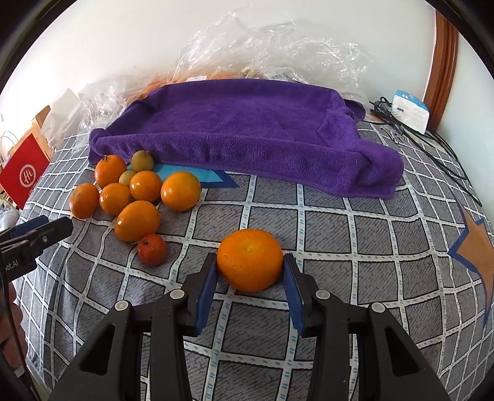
Question: If a zoomed-in crop is centered on the mandarin seen at (249,259) and I want it on the red fruit seen at (151,248) instead, which way do I slide the crop, left or right?
a: left
b: right
Answer: a

Question: The gripper is over the red fruit seen at (151,248) and must go to the mandarin seen at (249,259). Which way across the image should it move, right or left?
a: left
b: right
Answer: b

